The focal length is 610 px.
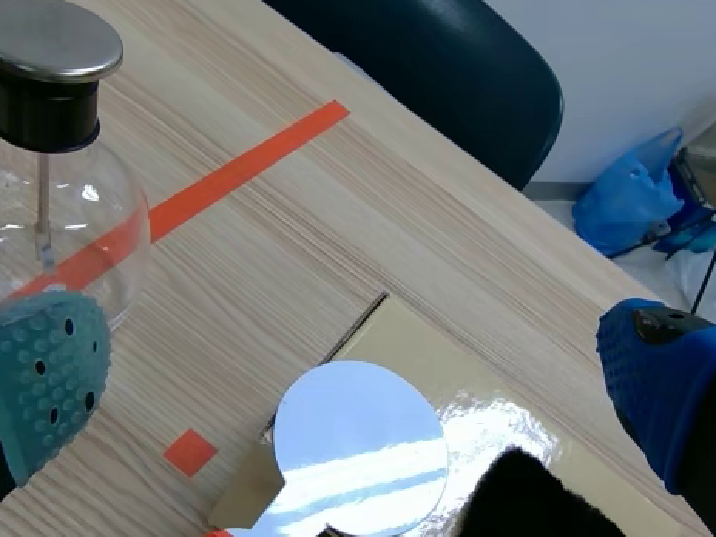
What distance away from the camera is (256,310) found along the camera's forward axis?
37.5cm

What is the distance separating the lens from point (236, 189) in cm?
43.3

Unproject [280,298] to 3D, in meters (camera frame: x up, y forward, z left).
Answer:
(-0.019, 0.387, 0.049)

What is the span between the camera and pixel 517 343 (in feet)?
1.444

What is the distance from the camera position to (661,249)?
1887 millimetres

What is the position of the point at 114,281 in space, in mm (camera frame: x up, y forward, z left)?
(-7, 292, 113)

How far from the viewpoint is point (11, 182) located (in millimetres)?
254

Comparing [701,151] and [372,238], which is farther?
[701,151]

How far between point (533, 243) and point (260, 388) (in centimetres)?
29.2

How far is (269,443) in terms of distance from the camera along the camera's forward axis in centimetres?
21.3

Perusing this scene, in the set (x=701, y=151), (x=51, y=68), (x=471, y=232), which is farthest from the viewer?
(x=701, y=151)

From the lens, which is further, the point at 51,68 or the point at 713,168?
the point at 713,168

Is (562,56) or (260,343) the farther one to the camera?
(562,56)

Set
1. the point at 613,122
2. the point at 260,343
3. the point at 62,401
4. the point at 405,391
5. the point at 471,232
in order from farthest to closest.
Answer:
the point at 613,122 → the point at 471,232 → the point at 260,343 → the point at 405,391 → the point at 62,401

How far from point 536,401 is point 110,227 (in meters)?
0.291

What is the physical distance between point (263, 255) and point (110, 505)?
0.588 ft

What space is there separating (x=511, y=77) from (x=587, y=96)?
1047mm

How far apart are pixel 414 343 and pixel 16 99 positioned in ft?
0.583

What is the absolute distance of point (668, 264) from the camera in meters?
1.876

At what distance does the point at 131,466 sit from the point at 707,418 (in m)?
0.273

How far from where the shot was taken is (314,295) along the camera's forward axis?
39.9 cm

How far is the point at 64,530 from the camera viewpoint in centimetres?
26.6

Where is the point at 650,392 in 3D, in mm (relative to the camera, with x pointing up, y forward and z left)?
(-20, 95, -48)
